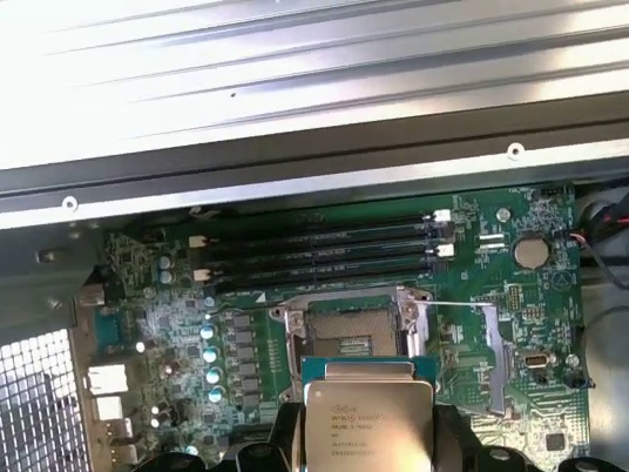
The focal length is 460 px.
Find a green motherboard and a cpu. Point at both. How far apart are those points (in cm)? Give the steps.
Green motherboard: pixel (164, 317), depth ≈ 30.1 cm
Cpu: pixel (366, 435), depth ≈ 13.9 cm
Gap across the image ≈ 12.1 cm
Depth gap = 30.1 − 13.9 = 16.2 cm
Distance = √(gap across the image² + depth gap²) = √(12.1² + 16.2²) = 20.2 cm
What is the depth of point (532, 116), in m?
0.132
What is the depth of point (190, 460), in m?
0.103
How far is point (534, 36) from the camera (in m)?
0.292
